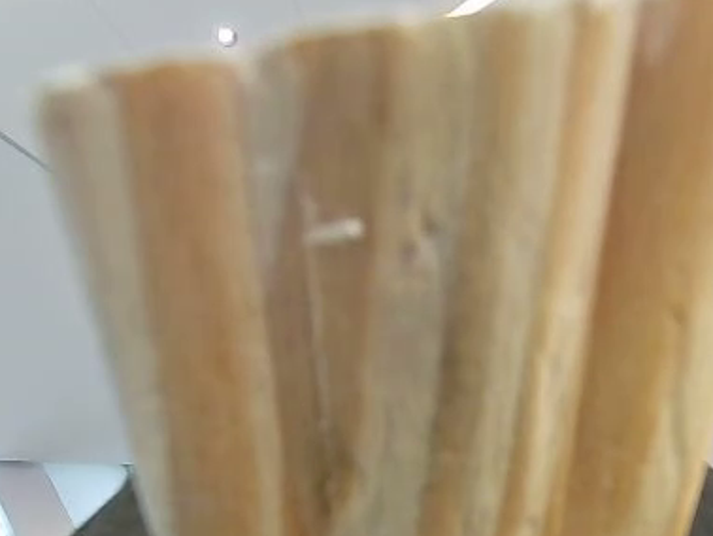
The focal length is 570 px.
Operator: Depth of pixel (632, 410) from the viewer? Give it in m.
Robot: Pixel (632, 410) sits about 0.051 metres away.
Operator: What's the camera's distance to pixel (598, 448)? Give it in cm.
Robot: Looks like 5.2 centimetres.
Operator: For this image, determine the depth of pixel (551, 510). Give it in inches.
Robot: That's 2.1 inches.
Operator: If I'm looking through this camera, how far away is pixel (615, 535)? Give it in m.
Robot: Looks like 0.052 metres.
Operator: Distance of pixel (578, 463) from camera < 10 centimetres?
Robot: Yes.
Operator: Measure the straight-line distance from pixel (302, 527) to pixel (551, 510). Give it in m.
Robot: Approximately 0.025 metres.
